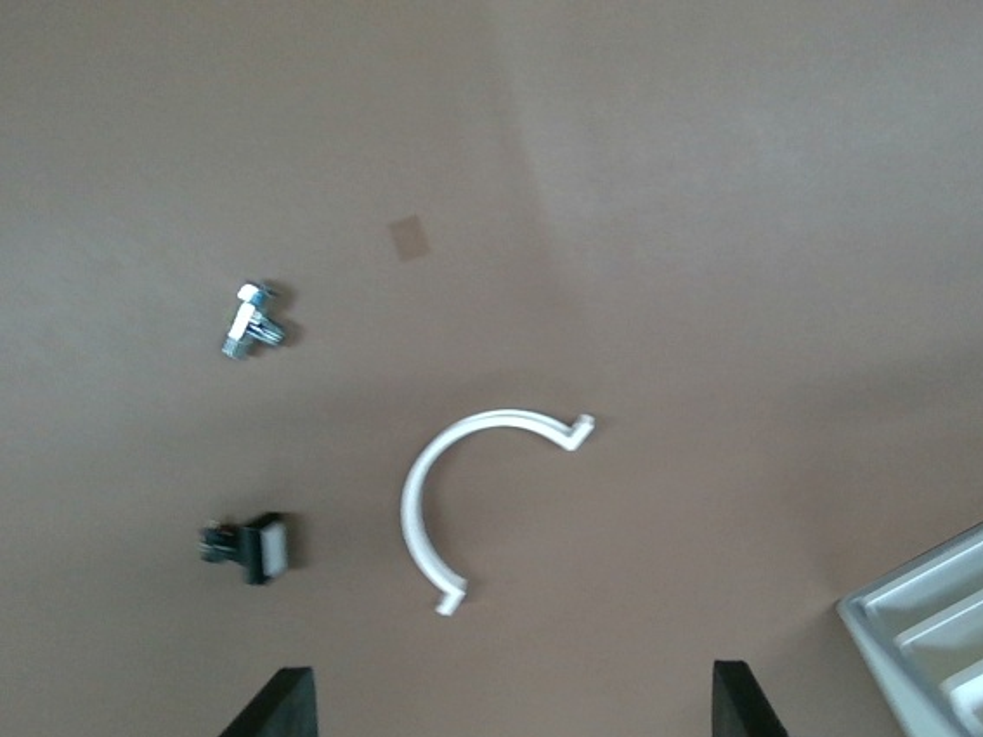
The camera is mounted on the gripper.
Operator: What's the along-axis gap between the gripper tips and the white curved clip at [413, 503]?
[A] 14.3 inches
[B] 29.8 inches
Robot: A
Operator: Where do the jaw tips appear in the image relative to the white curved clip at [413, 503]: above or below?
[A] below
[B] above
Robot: A
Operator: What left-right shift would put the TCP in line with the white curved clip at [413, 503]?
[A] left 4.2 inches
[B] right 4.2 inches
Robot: A
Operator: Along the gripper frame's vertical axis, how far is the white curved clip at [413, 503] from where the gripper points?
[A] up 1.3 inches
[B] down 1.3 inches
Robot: B
